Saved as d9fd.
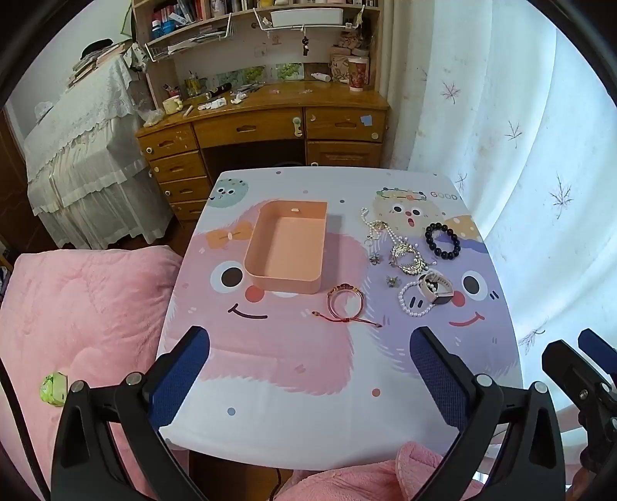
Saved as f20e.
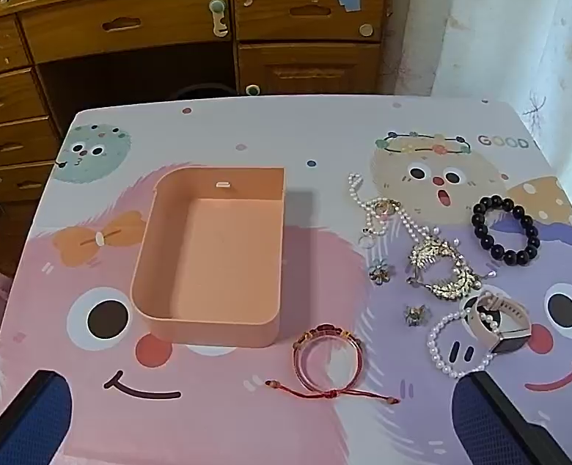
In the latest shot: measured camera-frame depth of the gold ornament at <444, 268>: 44cm
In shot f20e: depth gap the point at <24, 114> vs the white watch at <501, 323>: 63cm
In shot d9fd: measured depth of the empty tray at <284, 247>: 45cm
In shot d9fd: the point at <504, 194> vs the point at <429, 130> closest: the point at <504, 194>
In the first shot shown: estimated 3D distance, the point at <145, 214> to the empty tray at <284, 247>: 116cm
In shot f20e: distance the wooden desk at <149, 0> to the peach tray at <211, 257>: 69cm
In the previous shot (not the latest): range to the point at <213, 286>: 41cm
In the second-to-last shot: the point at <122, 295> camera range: 54cm
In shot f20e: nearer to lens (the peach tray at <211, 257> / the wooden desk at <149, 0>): the peach tray
